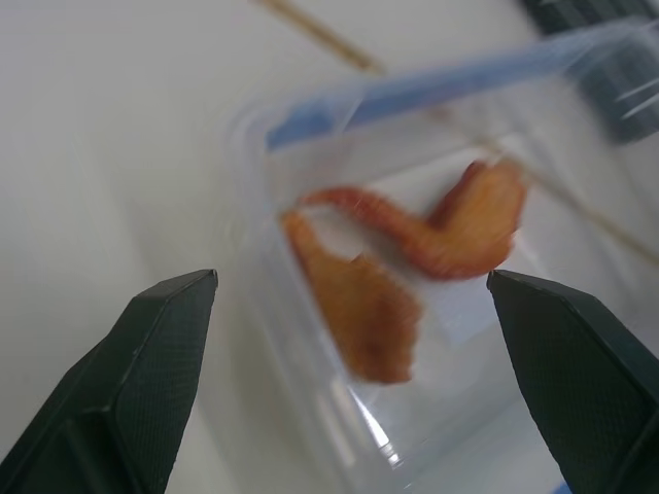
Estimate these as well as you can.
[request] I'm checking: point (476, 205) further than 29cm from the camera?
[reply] nope
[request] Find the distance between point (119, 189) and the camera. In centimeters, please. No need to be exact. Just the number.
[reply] 13
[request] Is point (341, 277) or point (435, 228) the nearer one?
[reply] point (341, 277)
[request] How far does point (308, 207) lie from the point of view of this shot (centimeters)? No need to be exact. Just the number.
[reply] 15
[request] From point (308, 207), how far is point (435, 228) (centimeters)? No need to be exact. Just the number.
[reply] 5
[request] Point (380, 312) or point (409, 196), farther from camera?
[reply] point (409, 196)
